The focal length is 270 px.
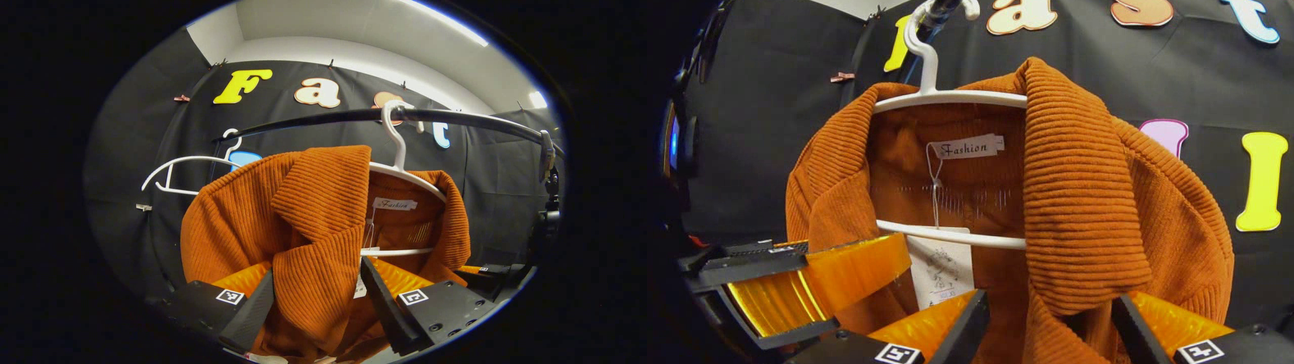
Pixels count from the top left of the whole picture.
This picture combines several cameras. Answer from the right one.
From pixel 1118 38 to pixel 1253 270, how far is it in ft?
2.621

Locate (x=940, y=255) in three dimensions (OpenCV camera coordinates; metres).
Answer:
(-0.025, 0.062, 0.191)

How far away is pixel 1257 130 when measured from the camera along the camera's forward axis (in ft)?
1.061

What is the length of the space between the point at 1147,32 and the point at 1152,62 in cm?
11.8

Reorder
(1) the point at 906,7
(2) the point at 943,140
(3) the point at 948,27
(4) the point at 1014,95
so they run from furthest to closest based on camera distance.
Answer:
(1) the point at 906,7, (3) the point at 948,27, (2) the point at 943,140, (4) the point at 1014,95

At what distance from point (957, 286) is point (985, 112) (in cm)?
14.6

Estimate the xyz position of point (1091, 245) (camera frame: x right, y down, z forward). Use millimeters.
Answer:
(49, 31, 98)

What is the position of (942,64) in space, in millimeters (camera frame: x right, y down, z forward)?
(-115, -427, 789)

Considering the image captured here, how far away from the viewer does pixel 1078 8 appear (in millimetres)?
567

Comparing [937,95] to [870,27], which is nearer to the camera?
[937,95]

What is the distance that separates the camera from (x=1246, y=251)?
33.4 cm

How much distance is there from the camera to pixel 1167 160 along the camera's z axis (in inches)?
4.17

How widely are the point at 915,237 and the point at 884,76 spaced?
94.2 cm

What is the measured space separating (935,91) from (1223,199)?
0.628 metres

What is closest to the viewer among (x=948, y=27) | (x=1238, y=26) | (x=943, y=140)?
(x=943, y=140)

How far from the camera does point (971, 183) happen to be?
0.183 m

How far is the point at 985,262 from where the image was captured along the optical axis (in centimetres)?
18.3

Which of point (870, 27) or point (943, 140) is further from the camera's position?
point (870, 27)

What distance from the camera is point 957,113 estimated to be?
167 mm

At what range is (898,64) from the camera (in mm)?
891

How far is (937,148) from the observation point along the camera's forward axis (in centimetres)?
18.7

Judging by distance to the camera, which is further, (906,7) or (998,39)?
(906,7)

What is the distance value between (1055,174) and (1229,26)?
84.9cm
